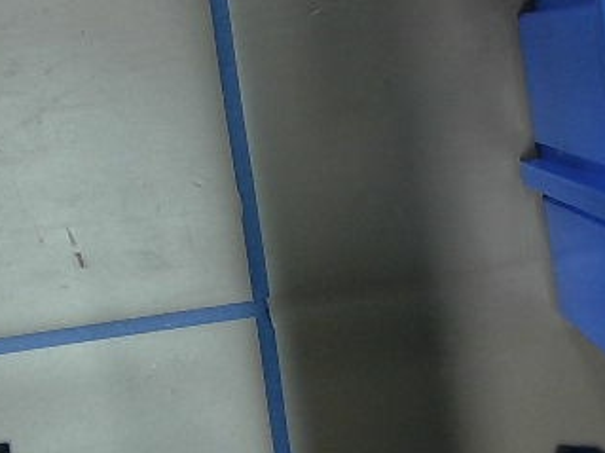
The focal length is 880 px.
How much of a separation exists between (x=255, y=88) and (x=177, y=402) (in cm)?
19.2

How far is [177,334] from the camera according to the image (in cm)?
51.5

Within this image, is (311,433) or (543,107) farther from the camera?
(311,433)

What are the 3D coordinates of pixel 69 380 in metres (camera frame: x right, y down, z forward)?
(-0.138, 0.092, 0.515)

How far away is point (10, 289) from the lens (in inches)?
19.67

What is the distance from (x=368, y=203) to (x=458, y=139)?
6.1 cm

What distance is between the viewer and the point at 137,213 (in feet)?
1.632

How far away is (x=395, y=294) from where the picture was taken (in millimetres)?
522

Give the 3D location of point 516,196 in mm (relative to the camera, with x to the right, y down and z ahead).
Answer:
(120, -18, 517)

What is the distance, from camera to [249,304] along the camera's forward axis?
0.515 metres

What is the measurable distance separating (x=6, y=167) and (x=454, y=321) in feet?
0.899

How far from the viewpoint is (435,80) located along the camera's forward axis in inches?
19.60

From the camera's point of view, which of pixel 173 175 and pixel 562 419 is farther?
pixel 562 419

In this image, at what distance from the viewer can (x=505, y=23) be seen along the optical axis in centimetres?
49.5

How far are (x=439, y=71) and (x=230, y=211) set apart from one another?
140mm

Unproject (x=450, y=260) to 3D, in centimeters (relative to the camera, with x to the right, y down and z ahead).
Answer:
(8.4, 1.9, 52.1)

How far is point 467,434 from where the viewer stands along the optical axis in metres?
0.545

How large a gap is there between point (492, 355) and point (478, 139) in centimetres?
12.8

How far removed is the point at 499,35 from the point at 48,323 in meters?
0.305

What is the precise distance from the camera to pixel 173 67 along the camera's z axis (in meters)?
0.482

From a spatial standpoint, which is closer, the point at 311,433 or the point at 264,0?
the point at 264,0
